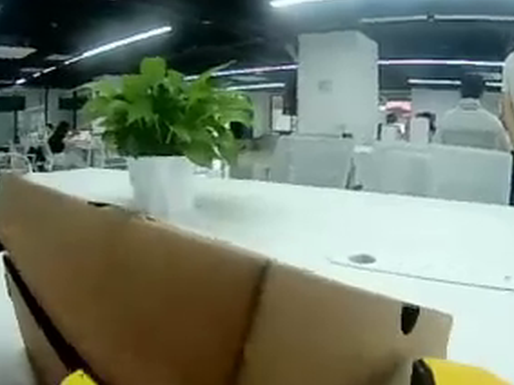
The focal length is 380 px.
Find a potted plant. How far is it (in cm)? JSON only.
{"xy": [168, 120], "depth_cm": 71.1}
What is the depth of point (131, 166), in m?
0.758
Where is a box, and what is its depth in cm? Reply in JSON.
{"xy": [262, 367], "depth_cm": 7.1}
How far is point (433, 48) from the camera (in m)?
4.751
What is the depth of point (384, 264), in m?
0.514
